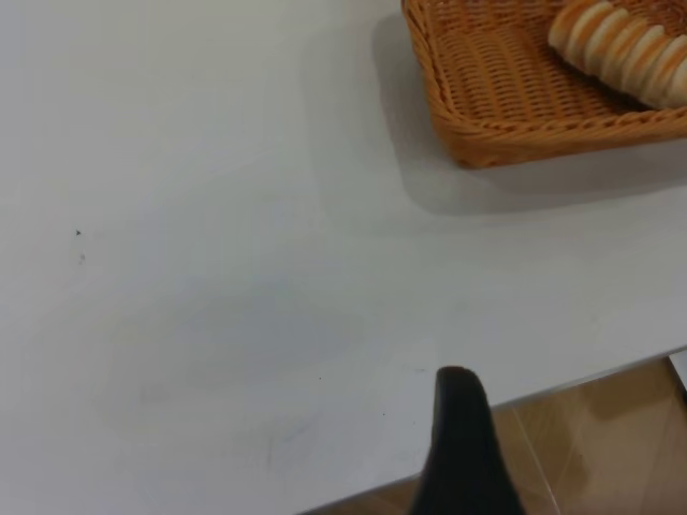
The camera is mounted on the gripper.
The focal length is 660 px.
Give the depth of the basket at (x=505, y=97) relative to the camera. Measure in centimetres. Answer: I'd estimate 51.3 cm.
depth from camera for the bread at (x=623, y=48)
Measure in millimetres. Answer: About 474 mm from the camera.
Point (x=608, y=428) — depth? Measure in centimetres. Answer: That's 55.5 cm.
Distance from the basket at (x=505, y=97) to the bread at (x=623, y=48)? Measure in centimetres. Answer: Roughly 8.7 cm in a straight line.
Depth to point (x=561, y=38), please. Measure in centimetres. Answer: Estimated at 50.3 cm.
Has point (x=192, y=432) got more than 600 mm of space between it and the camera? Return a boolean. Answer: False
